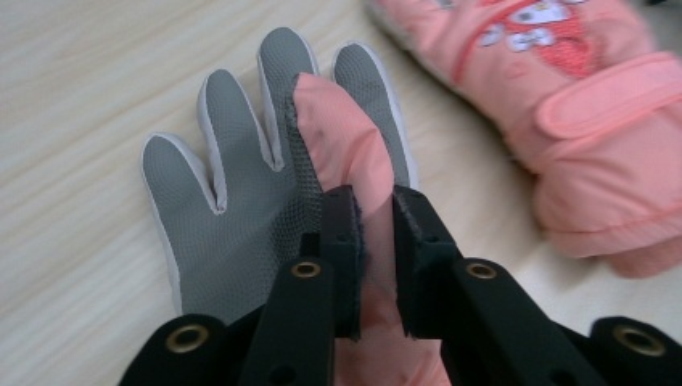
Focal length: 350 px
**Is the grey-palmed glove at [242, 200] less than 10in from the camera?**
Yes

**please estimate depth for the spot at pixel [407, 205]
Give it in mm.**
94mm

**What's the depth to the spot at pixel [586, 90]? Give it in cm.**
13.9cm

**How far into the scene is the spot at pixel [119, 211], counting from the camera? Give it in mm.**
157mm

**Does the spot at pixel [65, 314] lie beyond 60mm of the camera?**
Yes

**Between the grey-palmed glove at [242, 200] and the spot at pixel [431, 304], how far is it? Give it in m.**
0.084m

